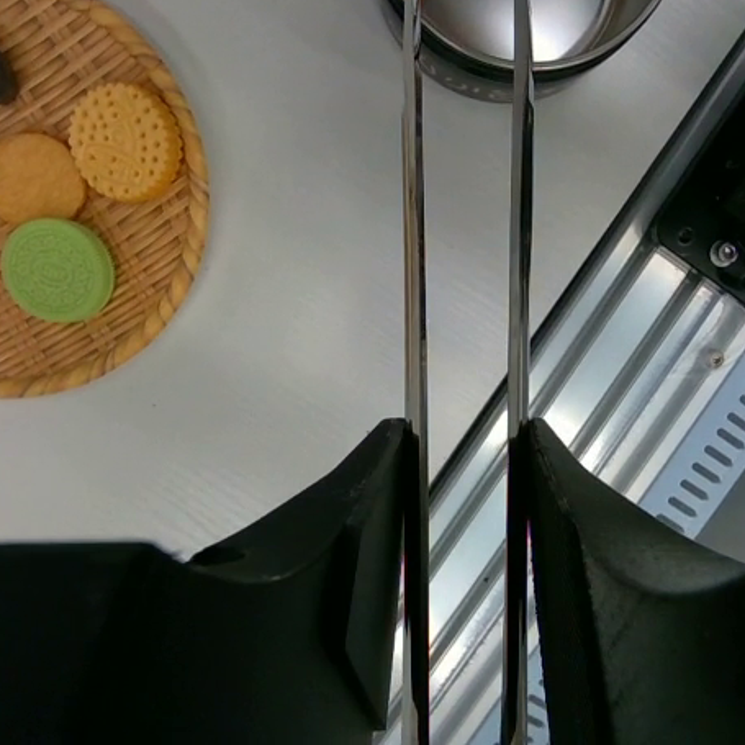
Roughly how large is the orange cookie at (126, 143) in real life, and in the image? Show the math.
Actual span ≈ 4.6 cm
Opposite edges: (126, 84), (126, 200)
Span in the image = 200 − 84 = 116 px
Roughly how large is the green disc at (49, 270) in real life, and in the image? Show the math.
Actual span ≈ 4.6 cm
Opposite edges: (2, 270), (113, 270)
Span in the image = 113 − 2 = 111 px
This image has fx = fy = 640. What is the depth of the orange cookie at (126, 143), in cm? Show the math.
Depth = focal length × actual span / span in the image = 640 × 4.6 / 116 = 25.4 cm
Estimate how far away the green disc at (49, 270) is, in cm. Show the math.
Depth = focal length × actual span / span in the image = 640 × 4.6 / 111 = 26.5 cm
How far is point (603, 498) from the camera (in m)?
0.10
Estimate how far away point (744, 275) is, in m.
0.31
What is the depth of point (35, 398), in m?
0.30
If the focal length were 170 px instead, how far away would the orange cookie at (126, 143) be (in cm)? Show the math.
Depth = focal length × actual span / span in the image = 170 × 4.6 / 116 = 6.7 cm
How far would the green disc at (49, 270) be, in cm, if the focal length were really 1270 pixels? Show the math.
Depth = focal length × actual span / span in the image = 1270 × 4.6 / 111 = 52.6 cm
